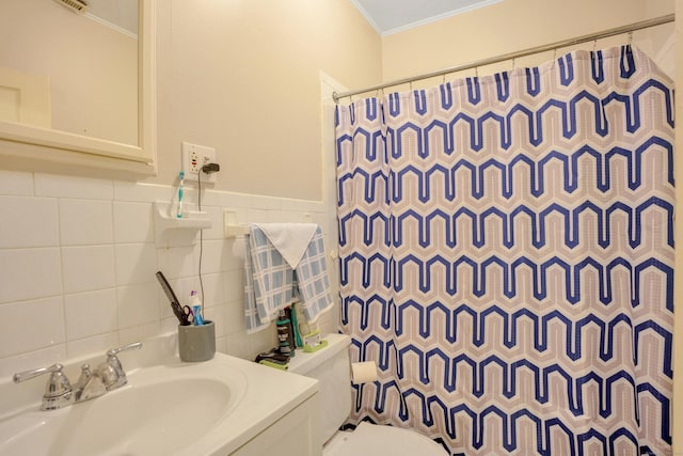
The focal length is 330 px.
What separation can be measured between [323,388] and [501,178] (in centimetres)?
110

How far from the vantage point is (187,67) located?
944 mm

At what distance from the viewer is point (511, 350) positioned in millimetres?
1346

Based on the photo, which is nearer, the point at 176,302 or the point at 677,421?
the point at 677,421

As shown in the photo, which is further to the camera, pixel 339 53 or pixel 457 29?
pixel 457 29

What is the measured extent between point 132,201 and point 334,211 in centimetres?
98

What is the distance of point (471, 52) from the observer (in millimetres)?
2027

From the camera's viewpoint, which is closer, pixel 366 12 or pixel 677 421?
pixel 677 421

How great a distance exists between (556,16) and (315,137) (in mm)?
1568

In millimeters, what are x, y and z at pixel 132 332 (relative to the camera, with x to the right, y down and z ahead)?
(-516, 259, 807)

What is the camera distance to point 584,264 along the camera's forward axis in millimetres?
1229

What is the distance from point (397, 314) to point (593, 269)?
31.2 inches

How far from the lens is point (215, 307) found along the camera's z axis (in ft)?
3.27

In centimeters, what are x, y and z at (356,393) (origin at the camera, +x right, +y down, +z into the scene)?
(8, 81, 159)

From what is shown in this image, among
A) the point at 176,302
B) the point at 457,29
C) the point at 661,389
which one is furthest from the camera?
the point at 457,29

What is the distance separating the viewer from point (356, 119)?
1629mm

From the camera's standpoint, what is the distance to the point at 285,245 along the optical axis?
1.11 m

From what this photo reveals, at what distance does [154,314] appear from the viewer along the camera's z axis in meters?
0.85

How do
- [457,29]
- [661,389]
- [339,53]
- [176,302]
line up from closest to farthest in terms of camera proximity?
1. [176,302]
2. [661,389]
3. [339,53]
4. [457,29]

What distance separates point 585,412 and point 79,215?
1732 mm

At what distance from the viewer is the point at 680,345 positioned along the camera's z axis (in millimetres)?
375

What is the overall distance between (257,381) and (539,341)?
113 centimetres

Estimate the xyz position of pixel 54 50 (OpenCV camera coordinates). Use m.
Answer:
(-0.61, -0.38, 0.70)
